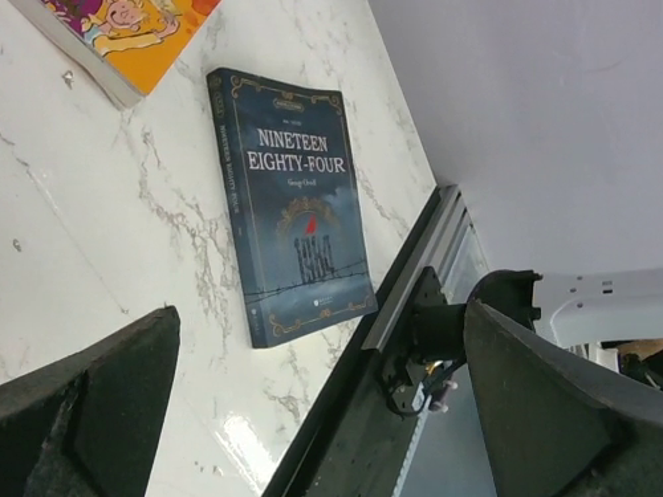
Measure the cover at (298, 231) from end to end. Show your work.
True size ≈ 20.6 cm
Opposite edges: (273, 81), (315, 330)
Size in the image = sqrt((315 - 273)^2 + (330 - 81)^2) = 253 px
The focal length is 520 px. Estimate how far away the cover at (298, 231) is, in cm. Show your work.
Distance from the camera = focal length * true size / size in the image = 520 * 20.6 / 253 = 42.3 cm
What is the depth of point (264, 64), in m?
0.45
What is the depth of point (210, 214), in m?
0.37
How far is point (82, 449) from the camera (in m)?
0.09
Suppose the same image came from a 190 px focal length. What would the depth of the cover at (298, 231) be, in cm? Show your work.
Distance from the camera = focal length * true size / size in the image = 190 * 20.6 / 253 = 15.5 cm
